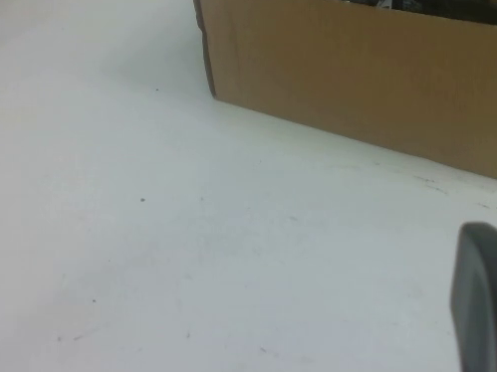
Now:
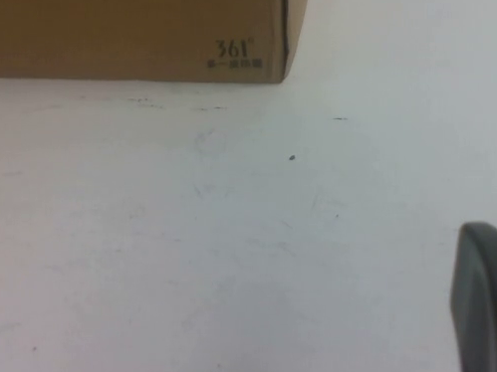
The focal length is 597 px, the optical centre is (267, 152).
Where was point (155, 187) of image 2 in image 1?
[432, 272]
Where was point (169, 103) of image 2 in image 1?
[454, 191]
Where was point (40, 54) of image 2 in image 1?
[351, 119]
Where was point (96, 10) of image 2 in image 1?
[411, 99]
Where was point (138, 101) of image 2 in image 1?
[425, 181]
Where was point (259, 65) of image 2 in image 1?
out of view
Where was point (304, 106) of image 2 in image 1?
out of view
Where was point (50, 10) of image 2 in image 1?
[372, 90]
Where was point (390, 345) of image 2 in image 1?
out of view
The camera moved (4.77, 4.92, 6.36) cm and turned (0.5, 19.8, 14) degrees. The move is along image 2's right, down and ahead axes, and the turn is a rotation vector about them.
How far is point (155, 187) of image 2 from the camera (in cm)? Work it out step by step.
Match in image 1: (432, 272)
Lens distortion: small
Without the rotation = (432, 272) rotated by (-0.5, -19.8, -14) degrees = (247, 255)
Disparity in x = 247 - 155 = 92 px
Pixels from centre = 247 - 267 = -20 px
Depth = (focal length × move right - pixels from centre × move ahead) / disparity = (597 × 4.77 - (-20) × 6.36) / 92 = (2847.69 - (-127.2)) / 92 = 2974.89 / 92 = 32.3 cm
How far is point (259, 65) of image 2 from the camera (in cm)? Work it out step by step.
Match in image 1: out of view, so can't triangulate
Depth ≈ 38.5 cm
